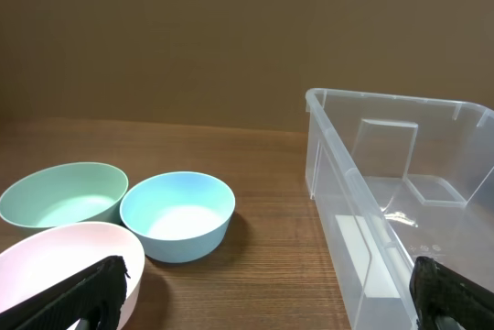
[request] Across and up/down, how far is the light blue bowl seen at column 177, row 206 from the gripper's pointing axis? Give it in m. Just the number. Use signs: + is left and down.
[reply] (0.118, 0.138)
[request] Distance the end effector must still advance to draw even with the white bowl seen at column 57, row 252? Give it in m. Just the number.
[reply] 0.137
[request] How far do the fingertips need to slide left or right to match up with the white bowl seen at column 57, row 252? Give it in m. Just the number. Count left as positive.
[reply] 0.196
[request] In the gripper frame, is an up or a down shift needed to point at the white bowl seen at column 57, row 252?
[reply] down
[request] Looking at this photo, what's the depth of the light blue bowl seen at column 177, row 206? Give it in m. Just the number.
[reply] 0.374
